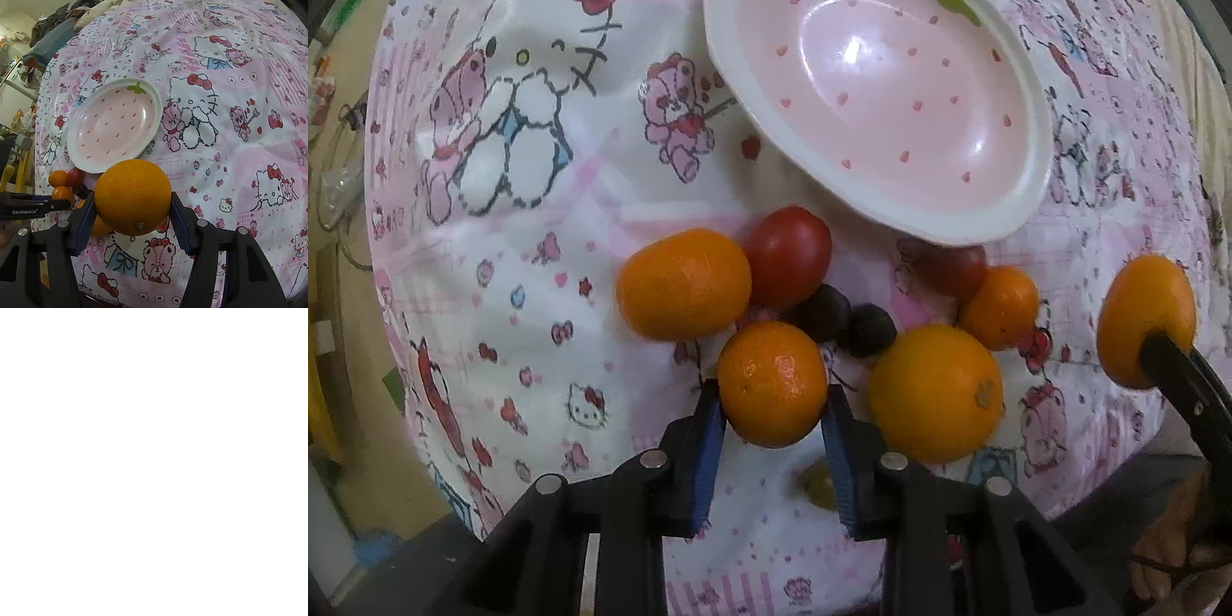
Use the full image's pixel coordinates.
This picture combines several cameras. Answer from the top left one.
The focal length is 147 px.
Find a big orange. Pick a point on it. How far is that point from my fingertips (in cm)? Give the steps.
Where the fingertips would meet: pixel (133, 198), depth ≈ 12.9 cm
Big orange: pixel (133, 197), depth ≈ 9.2 cm
Forward = object depth - fingertip depth = 9.2 - 12.9 = -3.7 cm
Right of the fingertips ≈ -0.1 cm
Down from the fingertips ≈ -1.1 cm
Distance = sqrt(forward^2 + right^2 + down^2) = sqrt((-3.7)^2 + (-0.1)^2 + (-1.1)^2) = 3.9 cm
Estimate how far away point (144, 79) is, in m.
0.273
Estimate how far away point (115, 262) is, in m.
0.170
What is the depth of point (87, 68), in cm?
39.6
